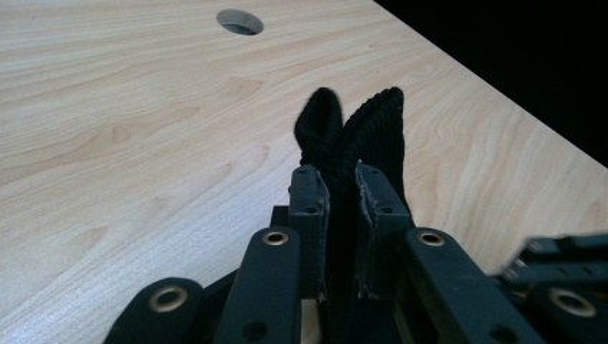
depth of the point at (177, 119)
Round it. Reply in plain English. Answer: 23 cm or so.
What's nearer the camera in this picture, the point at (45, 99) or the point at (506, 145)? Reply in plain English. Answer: The point at (45, 99), by the look of it.
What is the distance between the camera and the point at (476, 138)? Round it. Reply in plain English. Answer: It's about 33 cm away.
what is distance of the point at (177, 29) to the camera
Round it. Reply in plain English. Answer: Roughly 29 cm from the viewpoint.
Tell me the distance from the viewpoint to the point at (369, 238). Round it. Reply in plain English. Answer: I'd estimate 8 cm.
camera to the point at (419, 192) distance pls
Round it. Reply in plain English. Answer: That's 25 cm.
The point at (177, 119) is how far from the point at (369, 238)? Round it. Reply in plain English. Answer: Looks like 19 cm.
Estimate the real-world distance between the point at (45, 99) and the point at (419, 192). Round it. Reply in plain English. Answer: About 28 cm, straight-line.
